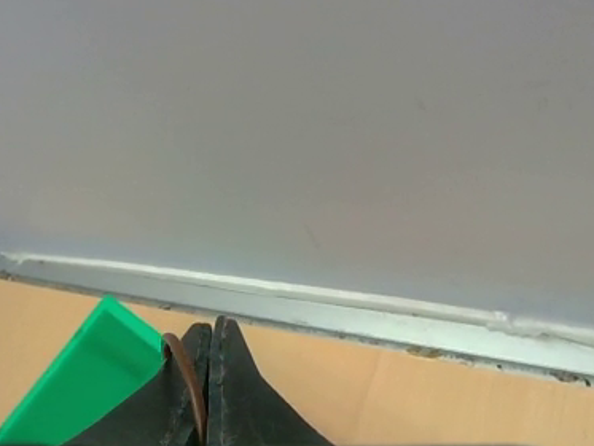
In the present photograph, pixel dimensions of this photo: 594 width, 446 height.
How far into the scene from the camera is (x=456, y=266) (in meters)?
0.38

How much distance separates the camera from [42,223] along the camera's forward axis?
58.3cm

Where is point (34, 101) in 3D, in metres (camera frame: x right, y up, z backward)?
(-0.168, 0.078, -0.391)

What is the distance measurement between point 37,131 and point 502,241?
30.9 cm

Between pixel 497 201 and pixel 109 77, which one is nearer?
pixel 497 201

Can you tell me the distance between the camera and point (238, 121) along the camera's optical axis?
13.12 inches

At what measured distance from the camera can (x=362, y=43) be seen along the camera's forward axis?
25.7 centimetres

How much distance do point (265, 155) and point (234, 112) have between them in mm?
34

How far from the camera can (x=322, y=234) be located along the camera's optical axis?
40.6 cm

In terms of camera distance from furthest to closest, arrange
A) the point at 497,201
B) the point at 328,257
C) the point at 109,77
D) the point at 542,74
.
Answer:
the point at 328,257 > the point at 109,77 > the point at 497,201 > the point at 542,74

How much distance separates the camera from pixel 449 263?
0.38m

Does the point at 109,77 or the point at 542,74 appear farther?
the point at 109,77

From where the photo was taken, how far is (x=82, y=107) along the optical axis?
0.38m

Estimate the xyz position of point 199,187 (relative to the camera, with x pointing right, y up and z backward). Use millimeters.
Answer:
(-64, 23, -410)

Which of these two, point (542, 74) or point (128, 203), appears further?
point (128, 203)

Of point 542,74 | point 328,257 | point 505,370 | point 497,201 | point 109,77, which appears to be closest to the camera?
point 542,74

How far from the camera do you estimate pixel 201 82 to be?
0.32 m

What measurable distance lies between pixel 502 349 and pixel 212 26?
10.15 inches

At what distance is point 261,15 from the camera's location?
26.3 centimetres

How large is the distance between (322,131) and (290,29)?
0.208 feet

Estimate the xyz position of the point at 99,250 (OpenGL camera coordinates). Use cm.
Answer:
(-18.8, -2.6, -58.4)

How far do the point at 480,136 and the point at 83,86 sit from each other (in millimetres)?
220

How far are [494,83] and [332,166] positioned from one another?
0.349 feet
